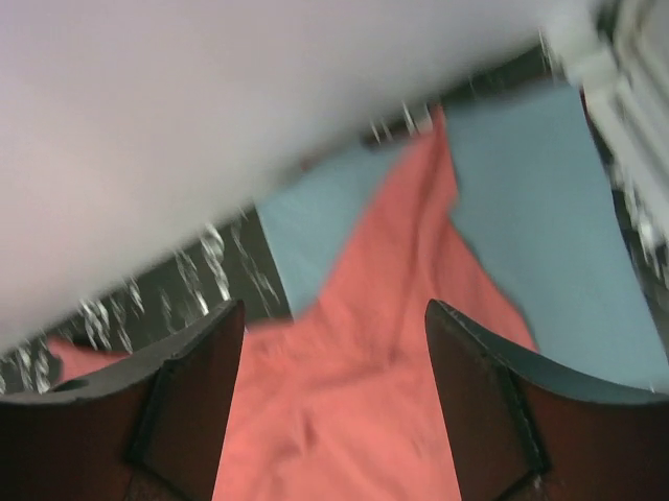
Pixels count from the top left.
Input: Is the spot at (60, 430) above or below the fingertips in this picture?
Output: In the picture, the spot at (60, 430) is below the fingertips.
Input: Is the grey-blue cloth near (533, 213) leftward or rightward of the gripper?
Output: Right.
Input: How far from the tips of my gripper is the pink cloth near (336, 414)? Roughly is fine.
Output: About 23 centimeters straight-line.
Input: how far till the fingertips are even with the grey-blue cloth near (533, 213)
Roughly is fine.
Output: About 12 centimeters along the axis.
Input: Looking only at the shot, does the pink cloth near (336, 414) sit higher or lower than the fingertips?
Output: The pink cloth near (336, 414) is lower in the shot.
